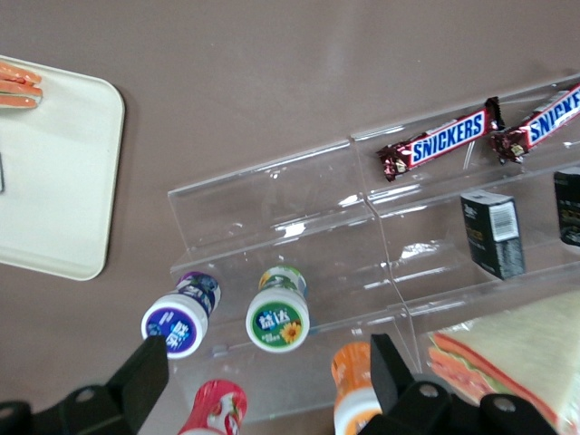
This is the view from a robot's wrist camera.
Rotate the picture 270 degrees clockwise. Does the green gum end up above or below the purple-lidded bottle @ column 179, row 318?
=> above
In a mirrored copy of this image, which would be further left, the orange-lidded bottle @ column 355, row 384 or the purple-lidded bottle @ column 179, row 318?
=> the orange-lidded bottle
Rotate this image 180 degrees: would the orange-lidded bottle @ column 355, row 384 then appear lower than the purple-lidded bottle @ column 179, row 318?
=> no
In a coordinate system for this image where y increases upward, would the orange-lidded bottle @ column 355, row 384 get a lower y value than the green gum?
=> yes
